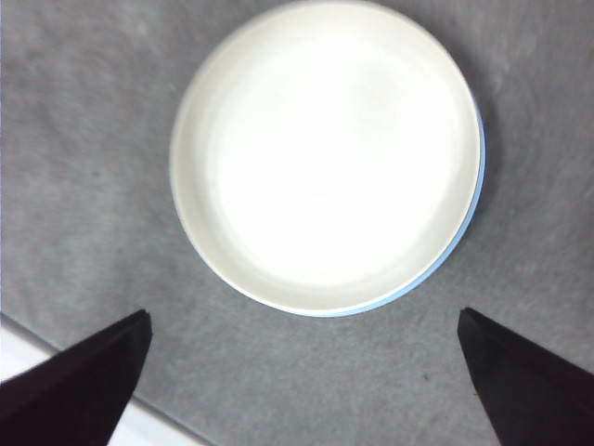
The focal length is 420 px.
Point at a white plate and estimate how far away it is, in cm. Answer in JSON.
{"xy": [329, 148], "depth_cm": 29.6}
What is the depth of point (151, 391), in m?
0.329
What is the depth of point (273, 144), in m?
0.305
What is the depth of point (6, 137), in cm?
41.5
